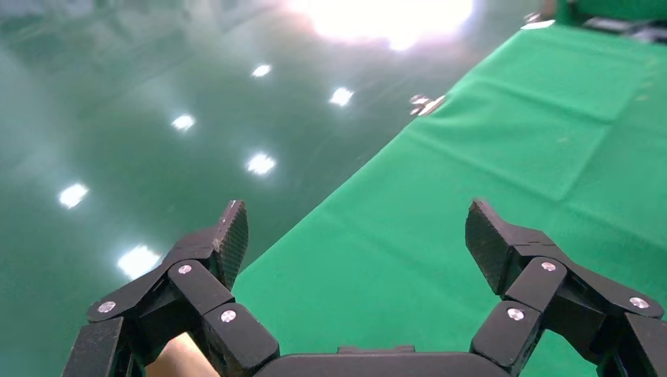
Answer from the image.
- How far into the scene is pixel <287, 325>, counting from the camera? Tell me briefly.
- It's 19.3 inches away.
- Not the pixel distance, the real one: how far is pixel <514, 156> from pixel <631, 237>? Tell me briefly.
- approx 8.8 inches
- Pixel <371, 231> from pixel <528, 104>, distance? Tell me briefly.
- Approximately 19.0 inches.
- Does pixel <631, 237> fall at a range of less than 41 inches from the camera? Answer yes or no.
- yes
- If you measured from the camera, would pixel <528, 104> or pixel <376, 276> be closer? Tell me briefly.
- Pixel <376, 276> is nearer.
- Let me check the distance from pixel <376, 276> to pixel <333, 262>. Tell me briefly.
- Best guess: 2.8 inches.
